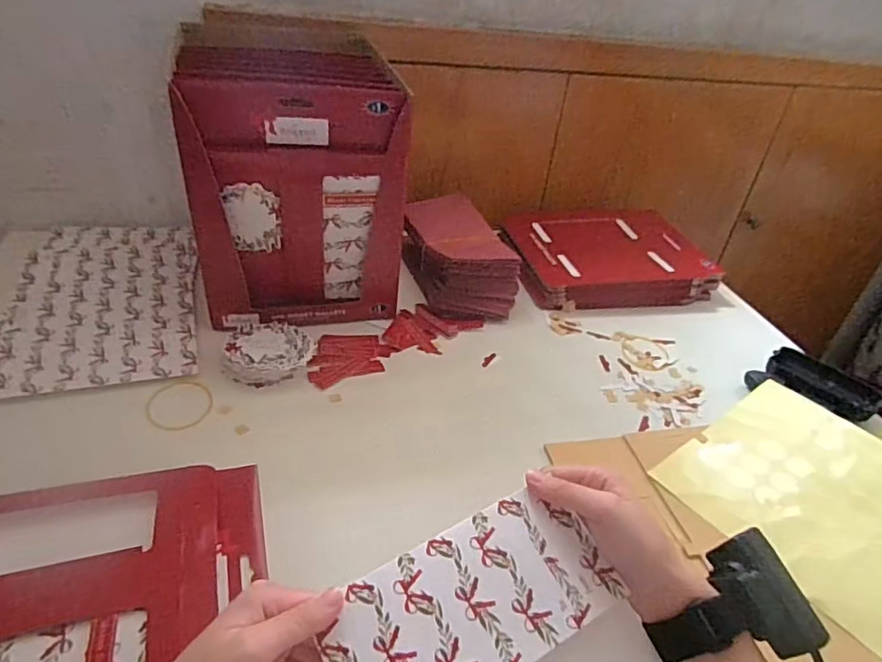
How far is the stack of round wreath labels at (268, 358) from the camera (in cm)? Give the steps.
Edge pixels: (223, 363), (315, 344)
Physical size ≈ 9.3 cm
Apparent size = √((315 - 223)² + (363 - 344)²) = 94 px
Focal length ≈ 560 px
Depth = focal length · physical size / apparent size = 560 · 9.3 / 94 = 55.4 cm
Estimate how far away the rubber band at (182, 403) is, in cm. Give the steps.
Edge pixels: (144, 406), (214, 406)
Physical size ≈ 6.3 cm
Apparent size = 214 - 144 = 70 px
Depth = focal length · physical size / apparent size = 560 · 6.3 / 70 = 50.4 cm
